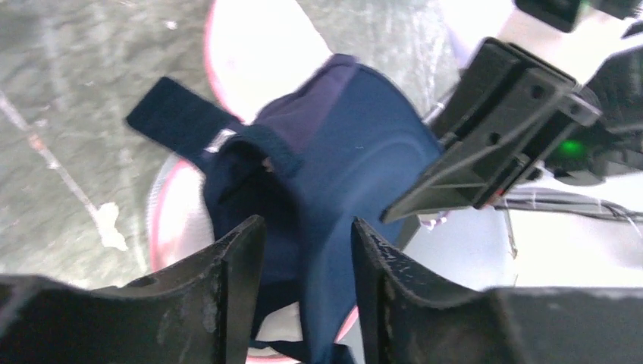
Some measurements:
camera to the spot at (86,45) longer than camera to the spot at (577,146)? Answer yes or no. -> No.
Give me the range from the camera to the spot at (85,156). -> 20.6 cm.
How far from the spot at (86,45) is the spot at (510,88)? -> 26.4 cm.
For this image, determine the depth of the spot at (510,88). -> 19.1 cm.
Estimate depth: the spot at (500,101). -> 19.4 cm.
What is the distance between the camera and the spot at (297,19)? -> 32.9 cm.
